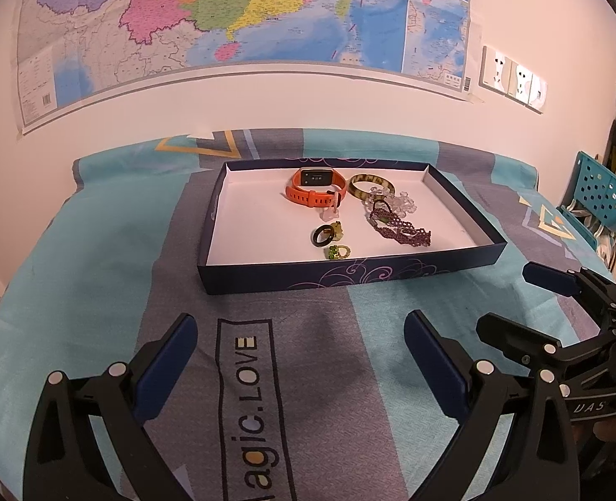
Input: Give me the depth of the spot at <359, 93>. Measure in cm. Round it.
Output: 35
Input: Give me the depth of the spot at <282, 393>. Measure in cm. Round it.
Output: 14
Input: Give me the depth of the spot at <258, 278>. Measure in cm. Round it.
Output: 18
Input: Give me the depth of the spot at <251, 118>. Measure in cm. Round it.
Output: 36
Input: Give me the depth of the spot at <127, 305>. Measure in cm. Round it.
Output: 17
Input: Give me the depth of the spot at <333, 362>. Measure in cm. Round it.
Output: 16
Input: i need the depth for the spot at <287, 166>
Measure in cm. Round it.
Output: 32
